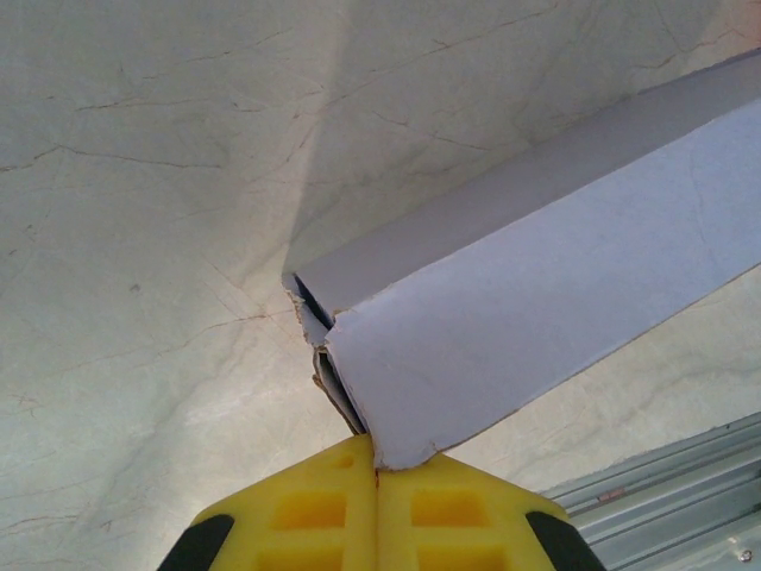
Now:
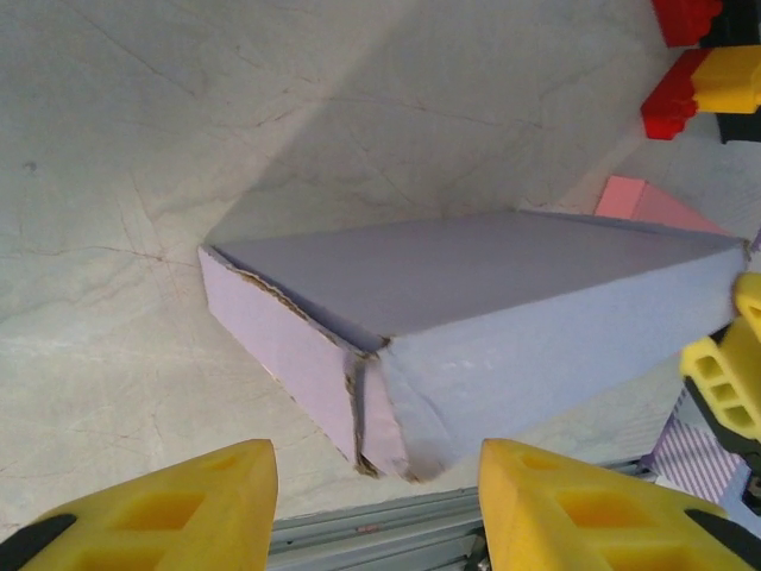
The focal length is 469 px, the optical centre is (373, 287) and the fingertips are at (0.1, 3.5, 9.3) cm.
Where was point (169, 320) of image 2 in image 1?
[296, 363]
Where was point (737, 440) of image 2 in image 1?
out of view
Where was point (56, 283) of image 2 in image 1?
[195, 368]
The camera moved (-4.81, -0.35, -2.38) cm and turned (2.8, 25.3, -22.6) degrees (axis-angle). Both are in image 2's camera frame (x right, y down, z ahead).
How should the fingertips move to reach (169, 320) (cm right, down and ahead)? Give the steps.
Same point in image 1: (296, 363)
Lens distortion: small
Without the rotation = (296, 363) rotated by (-2.8, -25.3, 22.6) degrees = (17, 315)
Shift in x = 17 − 169 = -152 px
Pixels from centre = 17 − 373 = -356 px
Depth = (focal length × move right − pixels from centre × move ahead) ÷ shift = (469 × (-4.81) − (-356) × (-2.38)) ÷ (-152) = (-2255.89 − 847.28) ÷ (-152) = -3103.17 ÷ (-152) = 20.4 cm
Right of the camera = (x − centre x) × depth ÷ focal length = (169 − 373) × 20.4 ÷ 469 = -8.9 cm
Down from the camera = (y − centre y) × depth ÷ focal length = (320 − 287) × 20.4 ÷ 469 = 1.4 cm
Offset = (right, down, depth) − fingertips = (-8.9, 1.4, 20.4) − (0.1, 3.5, 9.3) = (-9.0, -2.1, 11.1) cm
If I closed now, would that point be between the fingertips? no
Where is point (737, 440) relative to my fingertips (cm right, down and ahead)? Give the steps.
Same point in image 1: out of view, so can't triangulate
Depth by eye ≈ 20.9 cm
Right of the camera ≈ 16.5 cm
Down from the camera ≈ 7.0 cm
Offset = (right, down, depth) − fingertips = (16.5, 7.0, 20.9) − (0.1, 3.5, 9.3) = (16.4, 3.5, 11.6) cm
If I closed now, would that point be between the fingertips? no
